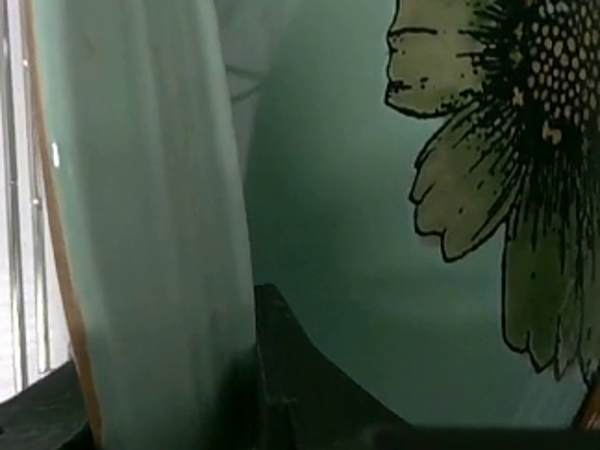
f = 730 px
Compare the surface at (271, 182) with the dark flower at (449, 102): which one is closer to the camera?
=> The dark flower at (449, 102).
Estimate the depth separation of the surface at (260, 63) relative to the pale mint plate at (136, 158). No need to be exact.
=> Around 86 mm.
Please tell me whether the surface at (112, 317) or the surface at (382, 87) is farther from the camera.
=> The surface at (382, 87).
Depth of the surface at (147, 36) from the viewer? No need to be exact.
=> Around 92 mm.
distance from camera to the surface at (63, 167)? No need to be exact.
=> Around 78 mm.
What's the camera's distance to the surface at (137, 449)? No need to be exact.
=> Around 81 mm.
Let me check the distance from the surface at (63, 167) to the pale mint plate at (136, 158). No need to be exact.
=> Around 11 mm.
